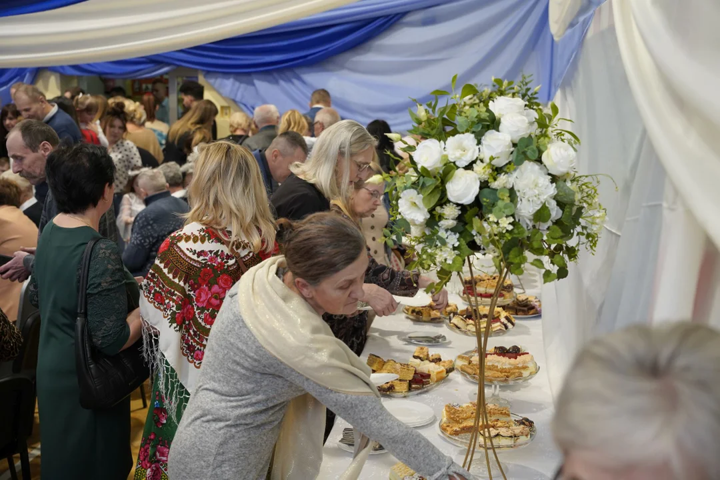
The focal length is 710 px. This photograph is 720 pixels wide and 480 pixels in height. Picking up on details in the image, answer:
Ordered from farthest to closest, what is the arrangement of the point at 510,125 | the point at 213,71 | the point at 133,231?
the point at 213,71, the point at 133,231, the point at 510,125

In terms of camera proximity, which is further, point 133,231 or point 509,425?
point 133,231

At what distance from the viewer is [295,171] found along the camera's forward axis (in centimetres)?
283

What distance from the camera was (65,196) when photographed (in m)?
2.35

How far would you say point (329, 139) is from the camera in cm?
273

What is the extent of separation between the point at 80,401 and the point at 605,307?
1671 mm

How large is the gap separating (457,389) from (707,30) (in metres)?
1.45

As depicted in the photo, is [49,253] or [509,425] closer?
[509,425]

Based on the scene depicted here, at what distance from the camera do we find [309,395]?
1.72 metres

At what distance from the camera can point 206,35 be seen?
4203 millimetres

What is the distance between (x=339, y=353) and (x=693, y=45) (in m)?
0.89

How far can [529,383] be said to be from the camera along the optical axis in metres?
2.34

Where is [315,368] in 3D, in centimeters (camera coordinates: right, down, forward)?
(-9, 27, 147)

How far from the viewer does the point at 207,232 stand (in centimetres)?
225

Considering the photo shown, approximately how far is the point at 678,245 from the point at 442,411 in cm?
98

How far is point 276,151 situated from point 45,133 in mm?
1127

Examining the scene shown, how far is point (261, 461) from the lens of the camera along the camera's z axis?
1.67 metres

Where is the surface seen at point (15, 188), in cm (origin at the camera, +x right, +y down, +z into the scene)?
(-167, -25, 343)

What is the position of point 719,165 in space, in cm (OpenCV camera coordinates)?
(52, -11, 103)

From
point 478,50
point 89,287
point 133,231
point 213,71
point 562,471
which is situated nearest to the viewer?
point 562,471

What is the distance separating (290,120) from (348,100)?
197cm

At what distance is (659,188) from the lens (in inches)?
60.7
